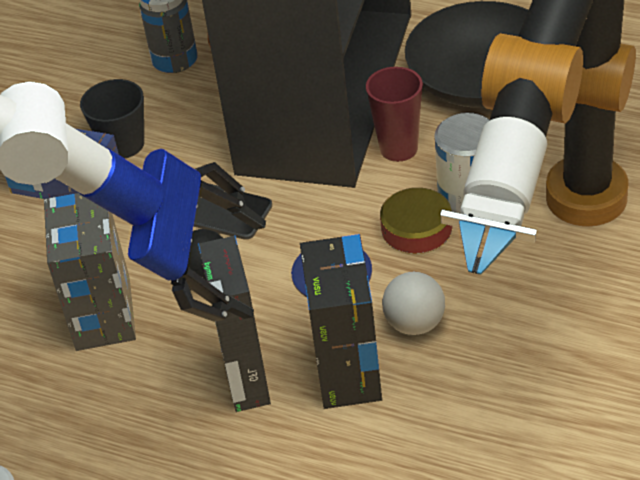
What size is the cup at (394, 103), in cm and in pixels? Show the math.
True size ~ 11.8 cm
Endpoints: (394, 67), (394, 161)
Size in pixels = 161 - 67 = 94 px
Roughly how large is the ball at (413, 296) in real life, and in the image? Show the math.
True size ~ 6.8 cm
Endpoints: (413, 272), (413, 334)
Size in pixels = 334 - 272 = 62 px
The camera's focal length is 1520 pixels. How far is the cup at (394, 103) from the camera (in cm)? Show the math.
Depth = focal length * true size / size in pixels = 1520 * 11.8 / 94 = 190.8 cm
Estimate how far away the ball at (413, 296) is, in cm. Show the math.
Depth = focal length * true size / size in pixels = 1520 * 6.8 / 62 = 166.7 cm
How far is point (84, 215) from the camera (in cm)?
167.7
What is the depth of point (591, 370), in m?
1.651
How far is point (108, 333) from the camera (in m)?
1.727
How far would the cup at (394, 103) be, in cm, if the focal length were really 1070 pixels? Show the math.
Depth = focal length * true size / size in pixels = 1070 * 11.8 / 94 = 134.3 cm
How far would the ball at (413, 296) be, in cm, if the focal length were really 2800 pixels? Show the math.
Depth = focal length * true size / size in pixels = 2800 * 6.8 / 62 = 307.1 cm
